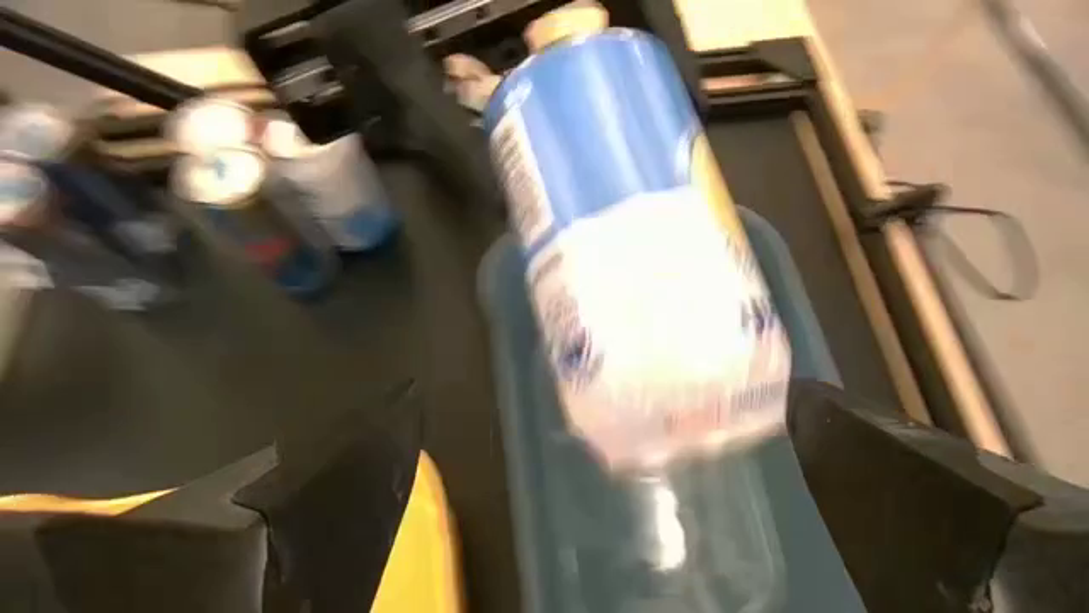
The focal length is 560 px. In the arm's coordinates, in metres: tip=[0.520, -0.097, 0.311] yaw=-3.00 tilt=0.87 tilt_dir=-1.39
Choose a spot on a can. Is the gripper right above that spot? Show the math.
Can: pixel (664, 334)
Spot straight below the gripper: (599, 448)
Offset right in the image: about 0.015 m
Offset up in the image: about 0.021 m
Image right, in the arm's axes = (cos(yaw), sin(yaw)) = (cos(-3.00), sin(-3.00)) = (-0.990, -0.141)
Image up, in the arm's axes = (-sin(yaw), cos(yaw)) = (0.141, -0.990)
Move = offset right * image right + offset up * image up = 0.015 * (-0.990, -0.141) + 0.021 * (0.141, -0.990) = (-0.012, -0.023) m
Goal = tip + move = (0.520, -0.097) + (-0.012, -0.023) = (0.508, -0.120) m
Distance to move = sqrt((-0.012)^2 + (-0.023)^2) = 0.026 m
Lined up (within 0.02 m)? 0.026 >= 0.02, so no
